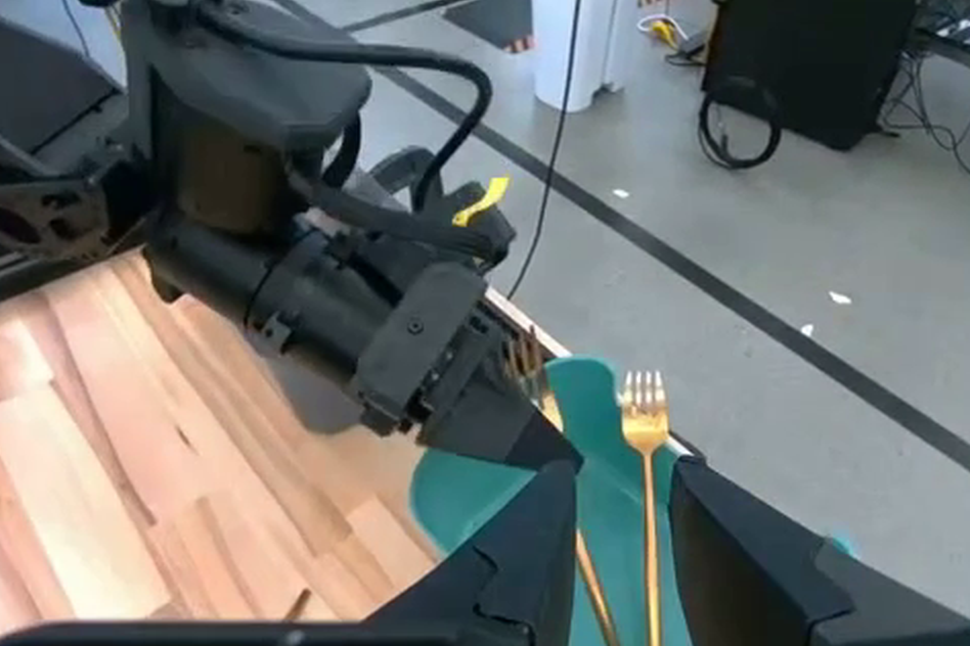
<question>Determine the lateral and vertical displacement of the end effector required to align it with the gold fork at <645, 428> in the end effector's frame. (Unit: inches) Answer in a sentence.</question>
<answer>Move 1.4 inches to the right and 4.5 inches down.</answer>
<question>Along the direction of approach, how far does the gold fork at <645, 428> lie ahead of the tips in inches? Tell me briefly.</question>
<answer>Still 10.1 inches.</answer>
